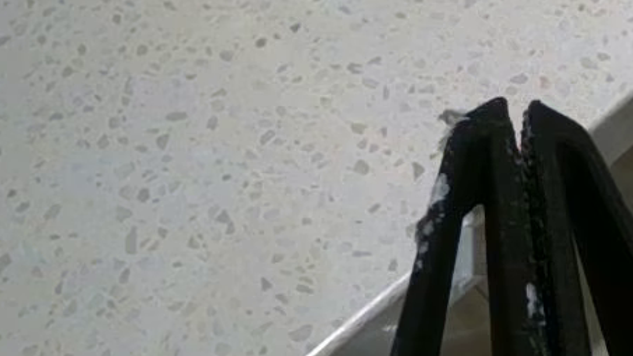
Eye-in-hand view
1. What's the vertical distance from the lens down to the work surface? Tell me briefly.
It's 0.207 m up.
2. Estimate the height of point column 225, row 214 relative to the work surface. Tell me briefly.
It's 0.000 m up.
